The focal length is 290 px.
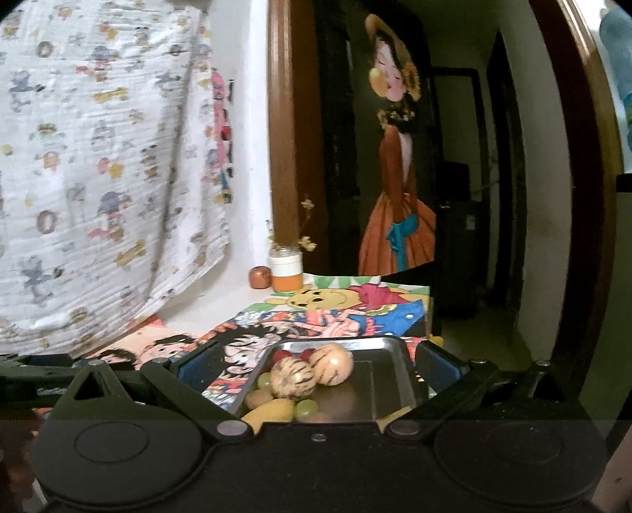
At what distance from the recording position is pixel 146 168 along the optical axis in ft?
1.440

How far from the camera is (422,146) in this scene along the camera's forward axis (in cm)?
126.8

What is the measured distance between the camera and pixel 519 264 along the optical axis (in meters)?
1.886

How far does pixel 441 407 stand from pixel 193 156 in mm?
652

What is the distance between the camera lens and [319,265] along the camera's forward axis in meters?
0.928

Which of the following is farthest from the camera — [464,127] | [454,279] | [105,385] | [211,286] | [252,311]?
[464,127]

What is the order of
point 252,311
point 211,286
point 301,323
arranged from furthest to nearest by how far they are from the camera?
point 211,286, point 252,311, point 301,323

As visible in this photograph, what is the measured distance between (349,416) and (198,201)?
516 mm

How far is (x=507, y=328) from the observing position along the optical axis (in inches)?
67.62

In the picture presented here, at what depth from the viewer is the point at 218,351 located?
0.117m

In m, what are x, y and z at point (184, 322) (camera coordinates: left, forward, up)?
(0.275, 0.550, -0.104)

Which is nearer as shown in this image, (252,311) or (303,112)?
(252,311)

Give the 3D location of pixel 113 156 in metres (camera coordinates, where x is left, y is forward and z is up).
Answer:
(0.340, 0.372, 0.190)

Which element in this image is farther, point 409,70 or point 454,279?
point 454,279

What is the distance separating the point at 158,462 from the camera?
0.040 m

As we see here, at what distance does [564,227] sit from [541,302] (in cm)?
41.2

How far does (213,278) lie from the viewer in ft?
2.261

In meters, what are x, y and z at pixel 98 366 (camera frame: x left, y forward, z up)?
(0.069, 0.069, -0.029)

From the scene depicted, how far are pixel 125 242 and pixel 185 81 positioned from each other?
1.198 ft

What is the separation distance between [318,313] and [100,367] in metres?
0.479

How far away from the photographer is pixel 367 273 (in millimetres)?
1124

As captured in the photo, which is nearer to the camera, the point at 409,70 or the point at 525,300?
the point at 409,70

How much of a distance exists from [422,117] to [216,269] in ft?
3.989
